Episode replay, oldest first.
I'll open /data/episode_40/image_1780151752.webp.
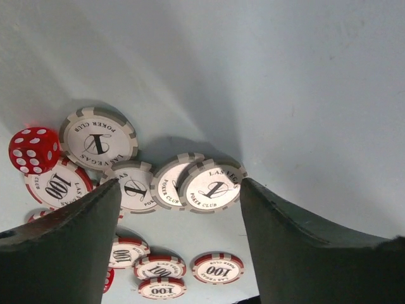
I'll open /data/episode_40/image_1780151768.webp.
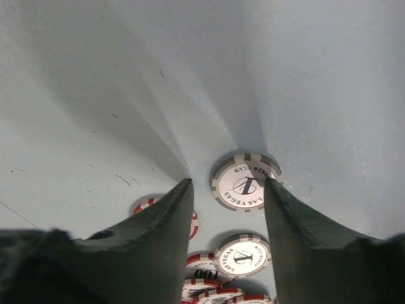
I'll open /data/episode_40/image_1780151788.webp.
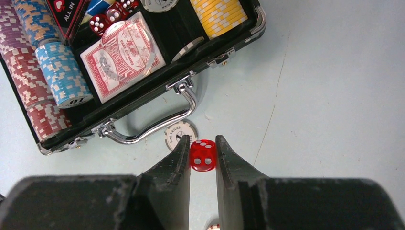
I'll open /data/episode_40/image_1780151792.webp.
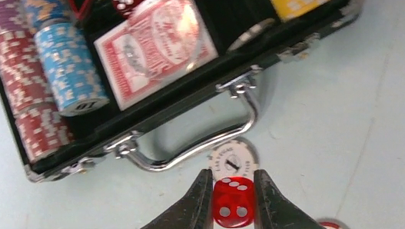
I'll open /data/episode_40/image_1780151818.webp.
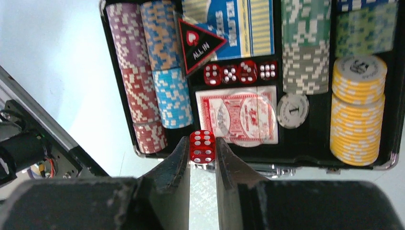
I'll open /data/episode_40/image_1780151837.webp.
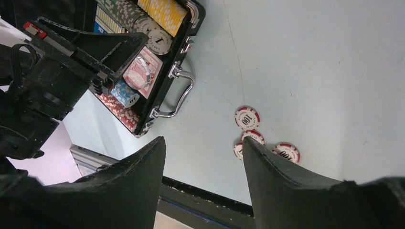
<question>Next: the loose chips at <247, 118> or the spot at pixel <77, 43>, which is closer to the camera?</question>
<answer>The spot at pixel <77, 43></answer>
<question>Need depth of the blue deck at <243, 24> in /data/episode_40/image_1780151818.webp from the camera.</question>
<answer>20.0 centimetres</answer>
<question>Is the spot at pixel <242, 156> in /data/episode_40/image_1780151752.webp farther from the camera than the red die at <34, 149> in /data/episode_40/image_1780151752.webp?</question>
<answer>Yep</answer>
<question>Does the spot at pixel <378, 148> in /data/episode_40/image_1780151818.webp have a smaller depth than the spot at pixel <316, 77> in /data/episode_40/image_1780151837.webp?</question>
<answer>Yep</answer>
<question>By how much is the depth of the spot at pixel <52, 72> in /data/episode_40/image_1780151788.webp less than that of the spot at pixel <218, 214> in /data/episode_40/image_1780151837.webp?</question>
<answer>23.5 centimetres</answer>
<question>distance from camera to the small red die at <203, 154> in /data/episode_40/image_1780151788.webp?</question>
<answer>13.4 centimetres</answer>
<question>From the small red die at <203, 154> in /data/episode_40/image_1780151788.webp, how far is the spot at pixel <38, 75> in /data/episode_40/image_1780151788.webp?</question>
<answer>23.2 centimetres</answer>
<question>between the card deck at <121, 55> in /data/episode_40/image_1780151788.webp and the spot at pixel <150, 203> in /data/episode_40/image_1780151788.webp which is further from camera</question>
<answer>The card deck at <121, 55> in /data/episode_40/image_1780151788.webp</answer>
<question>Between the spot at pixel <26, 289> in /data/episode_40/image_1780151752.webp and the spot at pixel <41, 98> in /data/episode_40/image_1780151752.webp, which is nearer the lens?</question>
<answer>The spot at pixel <26, 289> in /data/episode_40/image_1780151752.webp</answer>
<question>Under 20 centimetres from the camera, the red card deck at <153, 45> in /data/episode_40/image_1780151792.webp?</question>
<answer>Nope</answer>
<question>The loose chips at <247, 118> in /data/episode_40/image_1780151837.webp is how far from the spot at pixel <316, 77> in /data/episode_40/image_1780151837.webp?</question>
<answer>11.1 centimetres</answer>
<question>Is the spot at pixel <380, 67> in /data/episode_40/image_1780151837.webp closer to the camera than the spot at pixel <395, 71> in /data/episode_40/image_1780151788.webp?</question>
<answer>Nope</answer>
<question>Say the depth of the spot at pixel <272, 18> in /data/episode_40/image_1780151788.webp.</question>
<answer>20.8 centimetres</answer>
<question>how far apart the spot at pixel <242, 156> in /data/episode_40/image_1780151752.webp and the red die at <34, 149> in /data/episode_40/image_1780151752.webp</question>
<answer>10.3 centimetres</answer>
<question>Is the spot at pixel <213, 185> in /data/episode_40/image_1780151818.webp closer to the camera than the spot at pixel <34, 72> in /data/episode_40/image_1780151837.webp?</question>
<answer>Nope</answer>
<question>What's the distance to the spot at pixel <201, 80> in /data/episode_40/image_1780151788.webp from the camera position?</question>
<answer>23.0 centimetres</answer>
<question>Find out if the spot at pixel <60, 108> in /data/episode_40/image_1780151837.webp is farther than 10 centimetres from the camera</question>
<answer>Yep</answer>
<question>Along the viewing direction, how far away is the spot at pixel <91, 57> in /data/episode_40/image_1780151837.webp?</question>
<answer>23.0 centimetres</answer>
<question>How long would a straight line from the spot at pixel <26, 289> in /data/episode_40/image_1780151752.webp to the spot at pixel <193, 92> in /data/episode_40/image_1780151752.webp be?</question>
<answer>9.5 centimetres</answer>
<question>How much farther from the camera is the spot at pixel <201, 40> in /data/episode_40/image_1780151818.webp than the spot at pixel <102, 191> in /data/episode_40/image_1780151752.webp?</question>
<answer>9.1 centimetres</answer>
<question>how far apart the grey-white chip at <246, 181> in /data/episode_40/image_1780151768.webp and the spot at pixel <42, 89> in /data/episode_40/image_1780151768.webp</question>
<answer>10.6 centimetres</answer>
